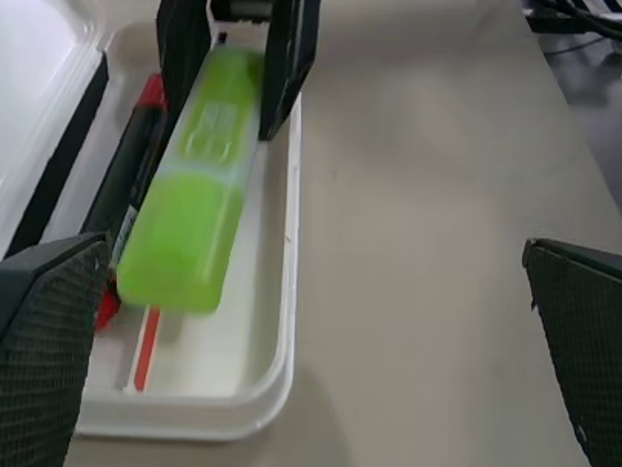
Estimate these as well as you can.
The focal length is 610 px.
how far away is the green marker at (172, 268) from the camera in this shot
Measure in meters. 0.15
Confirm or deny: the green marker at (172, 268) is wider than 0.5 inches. Yes
